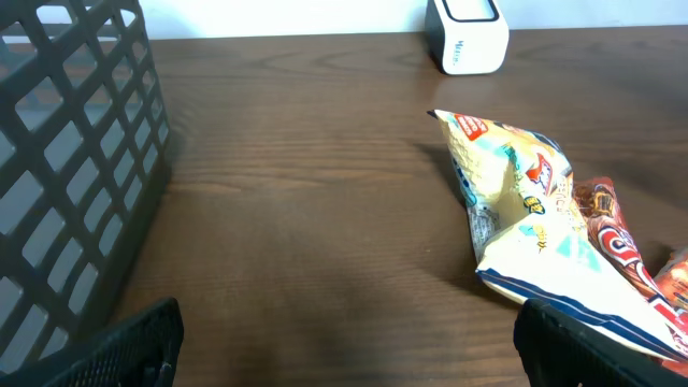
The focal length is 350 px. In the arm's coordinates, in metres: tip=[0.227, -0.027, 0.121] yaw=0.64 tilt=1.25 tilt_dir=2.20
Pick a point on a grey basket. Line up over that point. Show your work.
Grey basket: pixel (82, 108)
Spot straight below the gripper: below the image
Gap right in the image ≈ -0.132 m
Gap up in the image ≈ 0.109 m
Image right, in the arm's axes = (cos(yaw), sin(yaw)) = (cos(0.64), sin(0.64)) = (0.802, 0.597)
Image up, in the arm's axes = (-sin(yaw), cos(yaw)) = (-0.597, 0.802)
Move = gap right * image right + gap up * image up = -0.132 * (0.802, 0.597) + 0.109 * (-0.597, 0.802) = (-0.171, 0.009) m
Goal = tip + move = (0.227, -0.027) + (-0.171, 0.009) = (0.056, -0.018) m
Length of the move = sqrt((-0.171)^2 + 0.009^2) = 0.171 m
Already lined up (within 0.02 m)? 0.171 >= 0.02, so no
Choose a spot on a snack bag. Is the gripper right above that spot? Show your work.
Snack bag: pixel (541, 262)
Spot straight below the gripper: below the image
Gap right in the image ≈ 0.106 m
Gap up in the image ≈ 0.060 m
Image right, in the arm's axes = (cos(yaw), sin(yaw)) = (cos(0.64), sin(0.64)) = (0.802, 0.597)
Image up, in the arm's axes = (-sin(yaw), cos(yaw)) = (-0.597, 0.802)
Move = gap right * image right + gap up * image up = 0.106 * (0.802, 0.597) + 0.060 * (-0.597, 0.802) = (0.049, 0.111) m
Goal = tip + move = (0.227, -0.027) + (0.049, 0.111) = (0.276, 0.084) m
Length of the move = sqrt(0.049^2 + 0.111^2) = 0.121 m
Lined up (within 0.02 m)? 0.121 >= 0.02, so no
